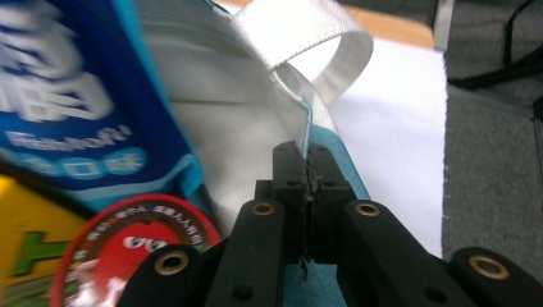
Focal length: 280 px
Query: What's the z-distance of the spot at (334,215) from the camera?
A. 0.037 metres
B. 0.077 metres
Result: B
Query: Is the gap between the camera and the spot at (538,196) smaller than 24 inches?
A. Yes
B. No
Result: B
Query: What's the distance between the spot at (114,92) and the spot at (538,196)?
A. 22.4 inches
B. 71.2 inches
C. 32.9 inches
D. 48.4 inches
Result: D
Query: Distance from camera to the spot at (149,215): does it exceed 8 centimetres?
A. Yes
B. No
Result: A
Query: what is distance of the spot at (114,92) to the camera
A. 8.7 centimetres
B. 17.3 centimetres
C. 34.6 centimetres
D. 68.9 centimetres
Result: A
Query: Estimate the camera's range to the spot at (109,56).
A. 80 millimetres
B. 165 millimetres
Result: A
